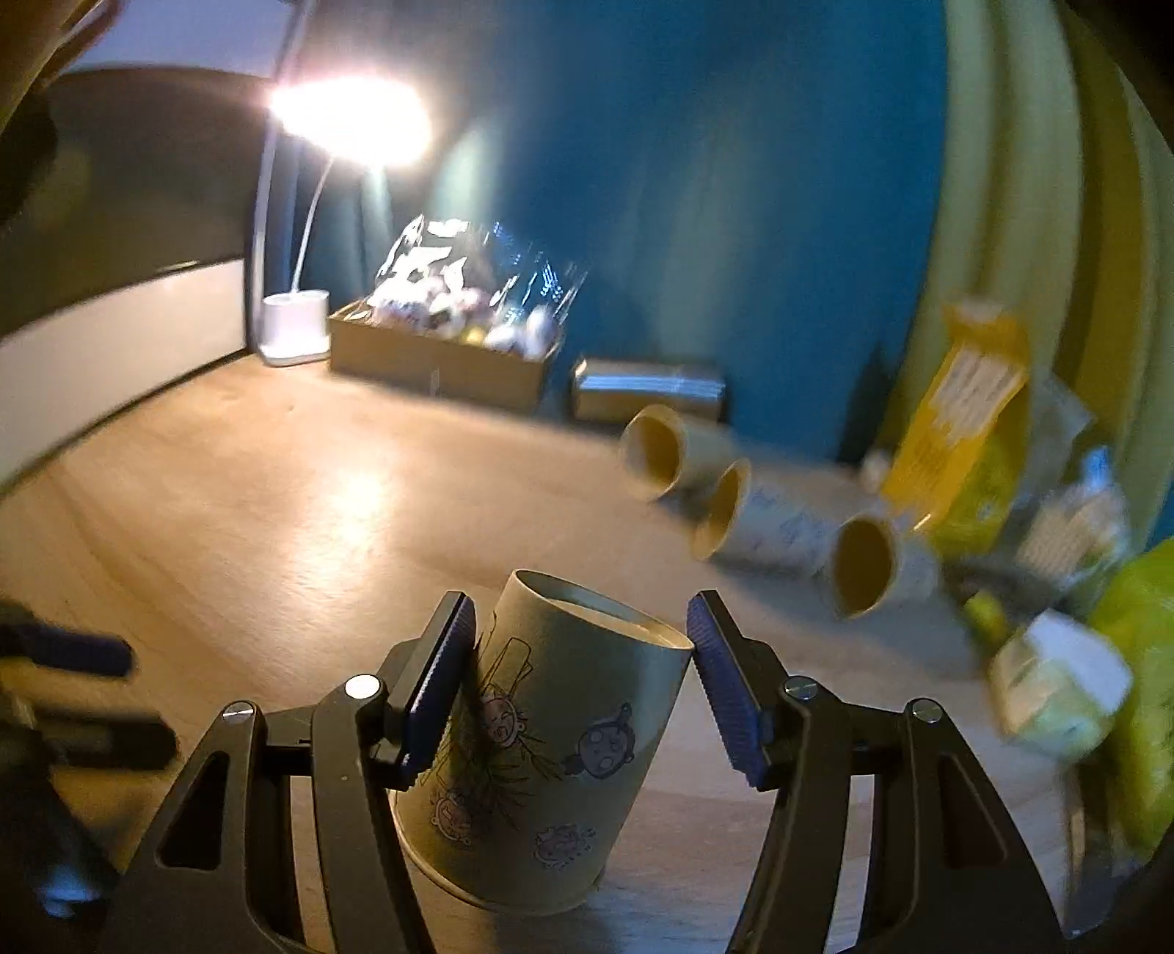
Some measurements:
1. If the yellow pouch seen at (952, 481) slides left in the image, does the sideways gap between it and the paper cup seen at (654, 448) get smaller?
Yes.
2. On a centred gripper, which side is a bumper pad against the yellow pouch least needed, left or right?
Left.
